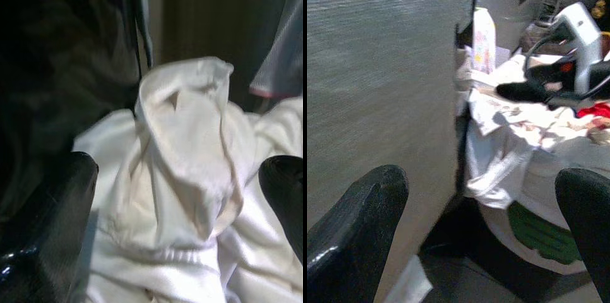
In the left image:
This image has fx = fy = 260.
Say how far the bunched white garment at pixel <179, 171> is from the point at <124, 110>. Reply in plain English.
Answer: Straight-line distance, the bunched white garment at pixel <179, 171> to the point at <124, 110>: 6.6 cm.
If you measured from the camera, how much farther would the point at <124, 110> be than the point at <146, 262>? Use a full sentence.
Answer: The distance from the camera to the point at <124, 110> exceeds that to the point at <146, 262> by 4.9 cm.
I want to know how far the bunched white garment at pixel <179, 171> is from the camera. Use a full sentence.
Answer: The z-distance from the camera to the bunched white garment at pixel <179, 171> is 13.6 cm.
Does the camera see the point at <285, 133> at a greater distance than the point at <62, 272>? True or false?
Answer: True
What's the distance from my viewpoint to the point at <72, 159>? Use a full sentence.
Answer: From the lens, the point at <72, 159> is about 9.1 cm away.
